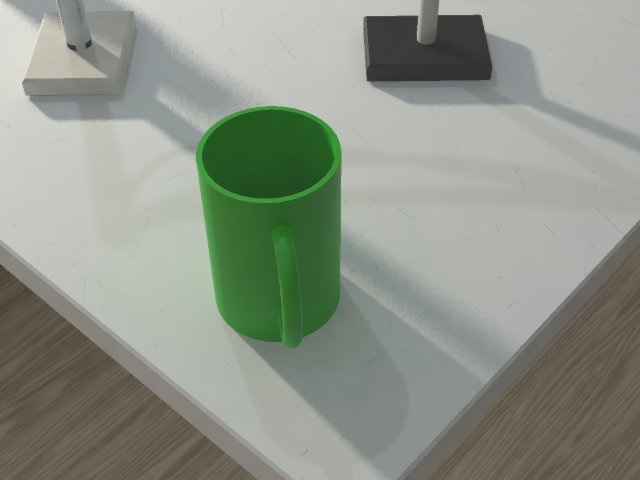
Input: Which is farther from the spot the photo was taken from, the surface at (x=191, y=191) or the mug seen at (x=264, y=227)?
Output: the surface at (x=191, y=191)
Input: Going by depth from the camera, is the surface at (x=310, y=136) the nearer one relative to the surface at (x=447, y=77)? Yes or no?
Output: yes
Input: I'm trying to tell which is farther from the camera, the surface at (x=142, y=445) or the surface at (x=609, y=41).
Output: the surface at (x=142, y=445)
Input: I'm wondering how far the surface at (x=447, y=77) is from the mug seen at (x=264, y=227). Give it in cm.
Output: 27.5 cm
Input: Measure how far the surface at (x=286, y=57) and the surface at (x=142, y=445) are from each other. Give it in cm.
Output: 83.9 cm
Input: From the surface at (x=588, y=90), how far is the surface at (x=191, y=191), in cm?
Output: 29.2 cm
